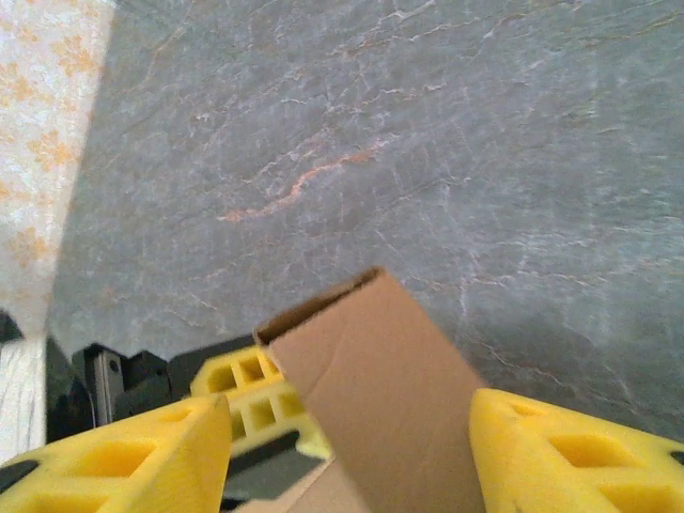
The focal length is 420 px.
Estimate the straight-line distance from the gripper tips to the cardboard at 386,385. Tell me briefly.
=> Around 1.2 centimeters to the cardboard at 386,385.
